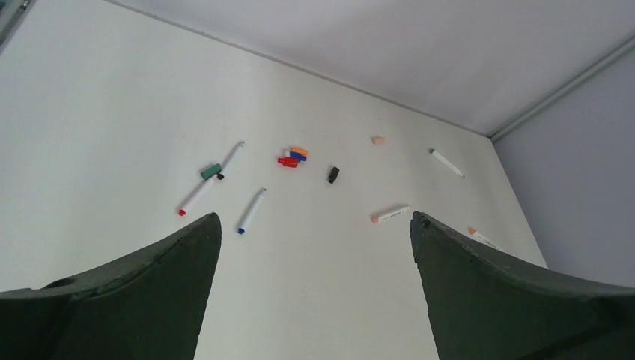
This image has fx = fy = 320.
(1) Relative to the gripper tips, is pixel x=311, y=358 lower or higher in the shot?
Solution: lower
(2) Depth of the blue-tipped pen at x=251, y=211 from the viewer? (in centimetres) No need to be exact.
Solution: 48 cm
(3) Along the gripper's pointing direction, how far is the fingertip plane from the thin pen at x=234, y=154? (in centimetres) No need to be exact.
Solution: 28 cm
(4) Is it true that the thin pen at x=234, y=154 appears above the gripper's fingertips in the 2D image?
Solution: yes
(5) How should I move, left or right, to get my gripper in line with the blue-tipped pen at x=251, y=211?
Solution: left
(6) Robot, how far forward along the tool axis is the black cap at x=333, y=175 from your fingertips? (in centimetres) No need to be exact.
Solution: 30 cm
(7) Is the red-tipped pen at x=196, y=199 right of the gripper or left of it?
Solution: left
